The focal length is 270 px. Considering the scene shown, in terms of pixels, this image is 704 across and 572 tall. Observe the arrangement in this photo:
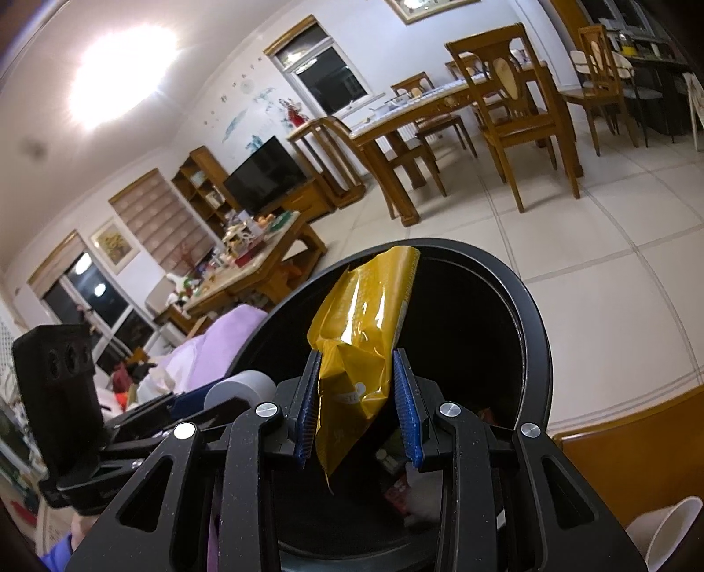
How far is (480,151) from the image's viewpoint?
2.46 metres

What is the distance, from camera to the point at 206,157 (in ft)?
12.03

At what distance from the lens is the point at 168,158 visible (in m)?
3.77

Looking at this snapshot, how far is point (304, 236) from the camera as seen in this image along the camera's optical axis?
99.76 inches

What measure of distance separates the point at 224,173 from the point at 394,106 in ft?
11.54

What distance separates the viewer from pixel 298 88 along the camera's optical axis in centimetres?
292.1

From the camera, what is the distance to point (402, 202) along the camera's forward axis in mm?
2000

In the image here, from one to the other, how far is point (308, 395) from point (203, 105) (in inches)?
198.01

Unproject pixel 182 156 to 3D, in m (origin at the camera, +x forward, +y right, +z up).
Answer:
(3.834, -3.195, 2.582)

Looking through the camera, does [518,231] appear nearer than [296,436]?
No

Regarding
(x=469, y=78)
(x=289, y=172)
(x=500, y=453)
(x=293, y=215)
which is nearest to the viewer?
(x=500, y=453)

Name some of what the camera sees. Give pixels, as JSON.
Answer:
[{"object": "white cylinder", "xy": [242, 385]}, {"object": "bin", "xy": [528, 299]}, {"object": "crumpled yellow foil bag", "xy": [365, 299]}, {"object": "white bowl", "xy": [665, 524]}]

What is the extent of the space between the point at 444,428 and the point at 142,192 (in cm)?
517.5

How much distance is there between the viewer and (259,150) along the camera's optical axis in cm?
328.1

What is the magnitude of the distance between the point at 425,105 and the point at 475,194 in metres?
0.83

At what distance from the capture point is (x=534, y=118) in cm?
107.1

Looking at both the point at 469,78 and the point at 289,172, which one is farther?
the point at 289,172

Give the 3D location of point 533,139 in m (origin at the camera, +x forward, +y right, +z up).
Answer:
(1.139, 1.048, 0.912)
